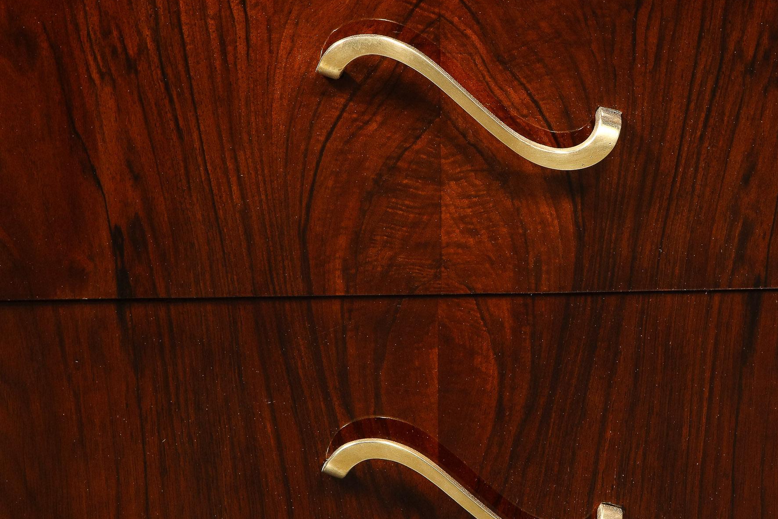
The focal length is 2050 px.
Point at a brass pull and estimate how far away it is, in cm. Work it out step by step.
Position in the image: (474, 105)
Edges: (332, 44), (604, 156)
Span in the image = √((604 - 332)² + (156 - 44)²) = 294 px
Physical span ≈ 14.0 cm
Depth = focal length · physical span / span in the image = 2050 · 14.0 / 294 = 97.6 cm
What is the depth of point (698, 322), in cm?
101.8
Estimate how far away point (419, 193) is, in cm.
99.9
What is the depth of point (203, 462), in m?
1.03
